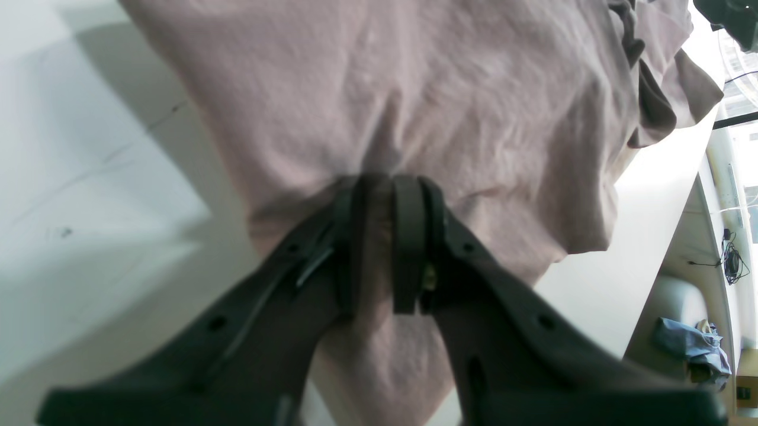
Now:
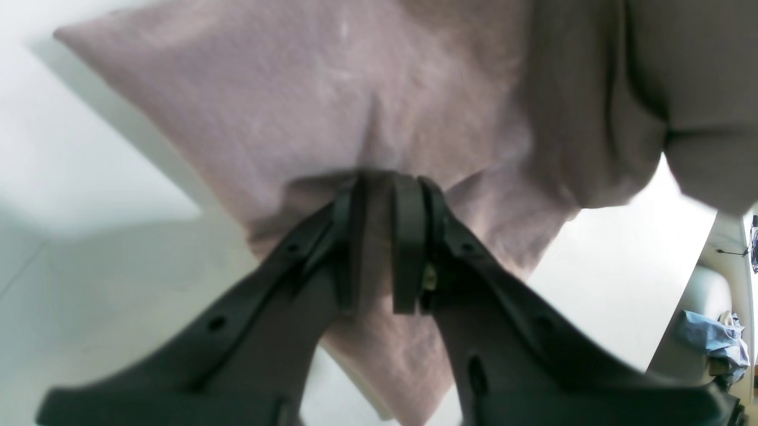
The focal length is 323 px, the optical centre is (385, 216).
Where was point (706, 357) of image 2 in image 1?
[686, 364]
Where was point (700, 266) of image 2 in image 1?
[671, 276]
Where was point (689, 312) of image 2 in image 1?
[666, 319]
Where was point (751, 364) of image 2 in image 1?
[732, 373]
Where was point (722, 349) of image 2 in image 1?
[702, 355]
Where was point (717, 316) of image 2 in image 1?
[694, 324]
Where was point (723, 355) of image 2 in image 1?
[703, 362]
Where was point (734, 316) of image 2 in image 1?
[711, 325]
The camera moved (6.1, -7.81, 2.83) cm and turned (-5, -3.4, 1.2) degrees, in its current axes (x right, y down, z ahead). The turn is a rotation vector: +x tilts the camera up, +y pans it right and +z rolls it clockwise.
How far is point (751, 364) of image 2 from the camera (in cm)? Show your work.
In image 1: (732, 373)
Lens distortion: too large to triangulate
Estimated depth ~ 115.9 cm
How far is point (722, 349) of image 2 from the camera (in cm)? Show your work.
In image 1: (702, 355)
Lens distortion: too large to triangulate
Estimated depth ~ 107.6 cm
